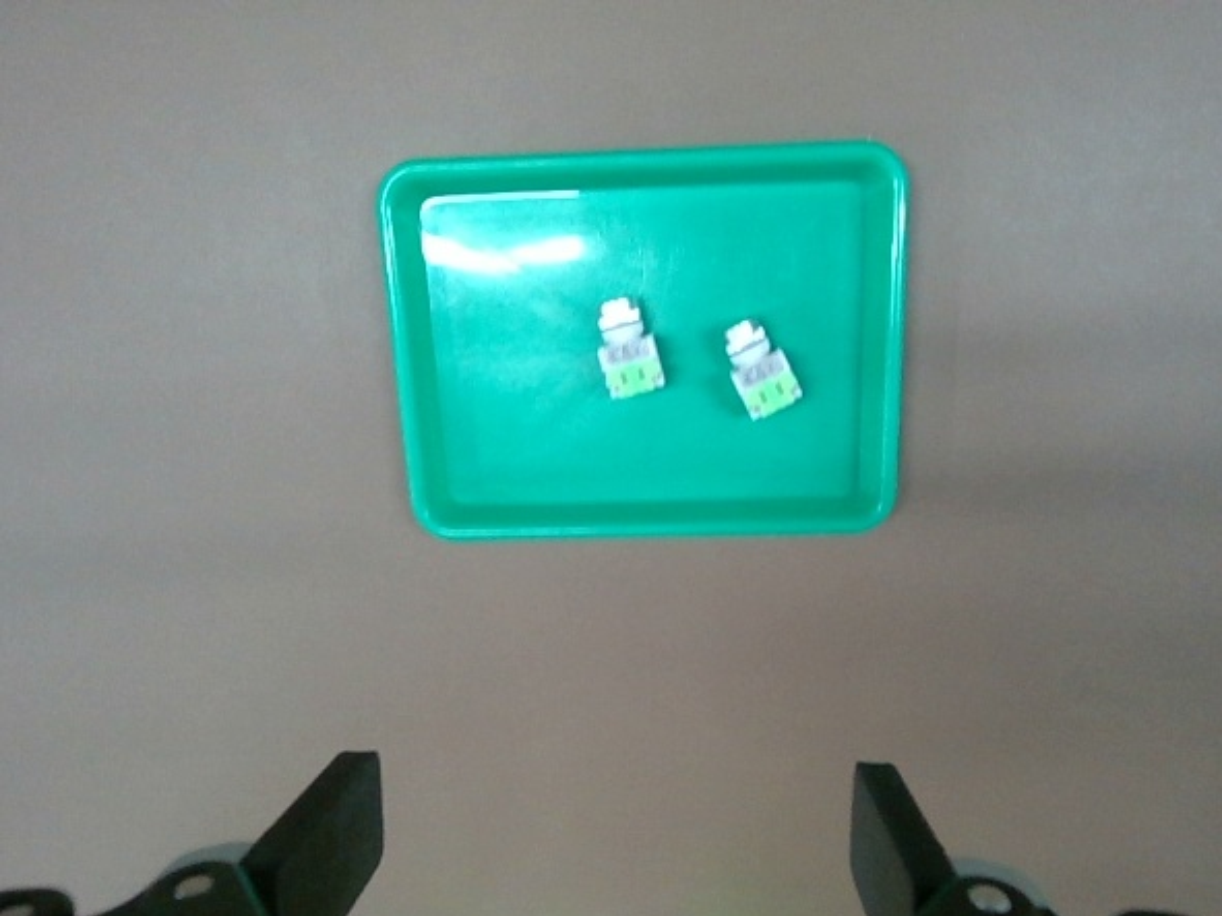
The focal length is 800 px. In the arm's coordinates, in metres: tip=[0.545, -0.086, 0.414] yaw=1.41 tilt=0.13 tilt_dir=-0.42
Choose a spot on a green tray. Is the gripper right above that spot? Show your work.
Green tray: pixel (782, 236)
Spot straight below the gripper: (672, 467)
Gap right in the image ≈ 0.076 m
Gap up in the image ≈ 0.154 m
Image right, in the arm's axes = (cos(yaw), sin(yaw)) = (cos(1.41), sin(1.41)) = (0.160, 0.987)
Image up, in the arm's axes = (-sin(yaw), cos(yaw)) = (-0.987, 0.160)
Move = gap right × image right + gap up × image up = 0.076 × (0.160, 0.987) + 0.154 × (-0.987, 0.160) = (-0.140, 0.100) m
New position = tip + move = (0.545, -0.086) + (-0.140, 0.100) = (0.405, 0.014) m
Length of the move = √((-0.140)² + 0.100²) = 0.172 m
Lined up (within 0.02 m)? 0.172 ≥ 0.02, so no
